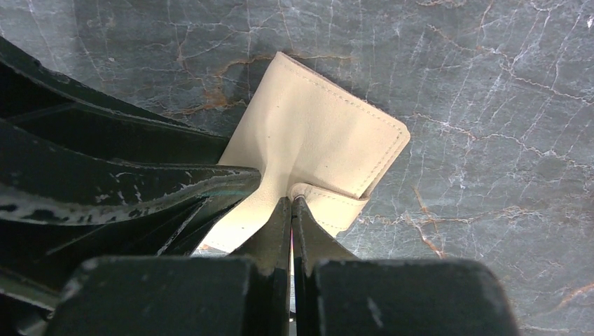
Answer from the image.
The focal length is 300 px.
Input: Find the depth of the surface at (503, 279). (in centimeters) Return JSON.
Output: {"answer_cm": 21.8}
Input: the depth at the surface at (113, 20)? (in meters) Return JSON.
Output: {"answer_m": 0.130}
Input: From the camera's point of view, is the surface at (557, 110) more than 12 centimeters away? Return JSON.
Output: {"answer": true}
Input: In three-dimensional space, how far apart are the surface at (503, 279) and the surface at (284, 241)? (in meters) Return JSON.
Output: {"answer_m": 0.209}
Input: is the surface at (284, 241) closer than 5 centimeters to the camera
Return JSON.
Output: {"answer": false}
